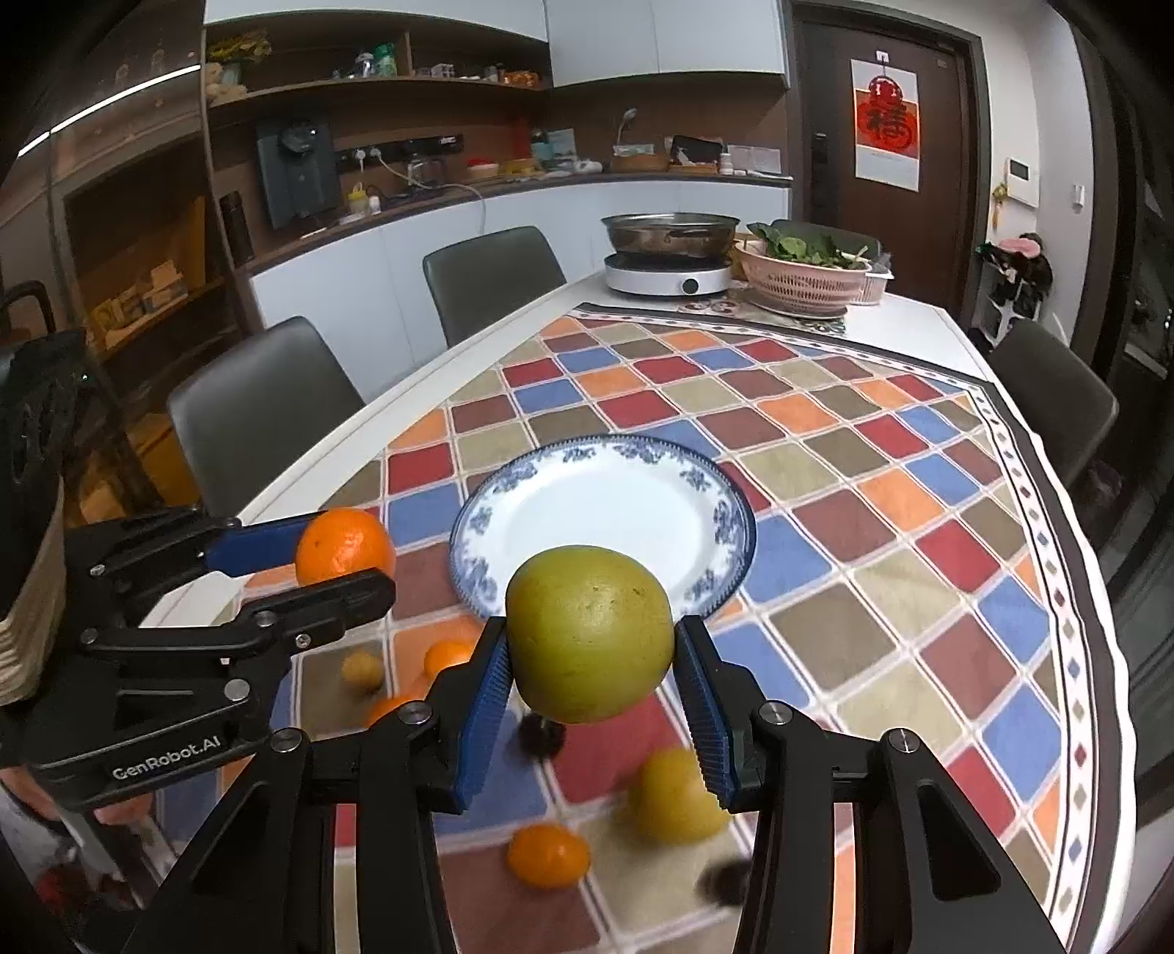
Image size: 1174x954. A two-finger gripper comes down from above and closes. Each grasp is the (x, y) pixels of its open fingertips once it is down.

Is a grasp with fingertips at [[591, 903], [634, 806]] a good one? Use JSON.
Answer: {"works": false, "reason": "slips"}

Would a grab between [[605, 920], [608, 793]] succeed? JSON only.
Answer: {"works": false, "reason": "slips"}

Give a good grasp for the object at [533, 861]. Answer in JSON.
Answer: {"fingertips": [[532, 906], [572, 811]]}

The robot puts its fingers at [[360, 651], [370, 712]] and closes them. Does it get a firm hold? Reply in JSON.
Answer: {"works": true}

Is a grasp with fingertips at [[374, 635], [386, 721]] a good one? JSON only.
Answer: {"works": false, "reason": "blocked"}

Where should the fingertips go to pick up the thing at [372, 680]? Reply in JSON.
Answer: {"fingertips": [[349, 714], [385, 644]]}

